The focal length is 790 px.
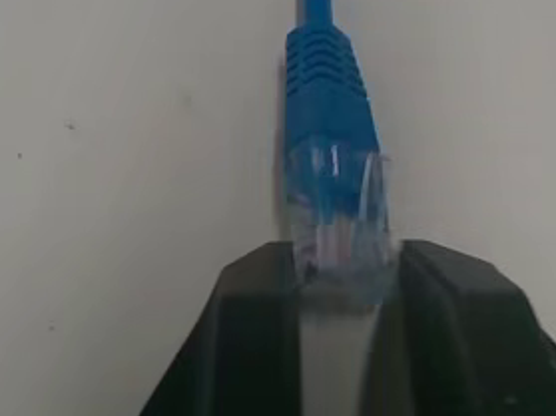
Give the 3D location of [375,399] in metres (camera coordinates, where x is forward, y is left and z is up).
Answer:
(0.094, -0.012, -0.023)

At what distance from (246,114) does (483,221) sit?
36 mm

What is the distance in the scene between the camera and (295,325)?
74 millimetres

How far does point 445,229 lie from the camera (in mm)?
104

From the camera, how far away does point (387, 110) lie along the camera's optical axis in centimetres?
11.2

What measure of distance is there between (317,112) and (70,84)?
0.040 m

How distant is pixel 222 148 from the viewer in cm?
11.1

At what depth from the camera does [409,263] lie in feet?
0.293

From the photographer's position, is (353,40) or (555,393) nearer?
(555,393)

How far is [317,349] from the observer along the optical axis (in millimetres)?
98

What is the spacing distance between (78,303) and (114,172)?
0.064ft

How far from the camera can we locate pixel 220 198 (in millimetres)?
108

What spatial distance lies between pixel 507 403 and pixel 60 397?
56mm

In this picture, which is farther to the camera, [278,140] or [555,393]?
[278,140]

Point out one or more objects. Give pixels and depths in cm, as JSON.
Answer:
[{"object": "plug", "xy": [337, 208], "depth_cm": 9.7}]

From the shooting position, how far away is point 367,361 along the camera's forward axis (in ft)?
0.318

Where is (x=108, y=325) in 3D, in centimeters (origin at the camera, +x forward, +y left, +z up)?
(10.1, 2.2, -1.5)
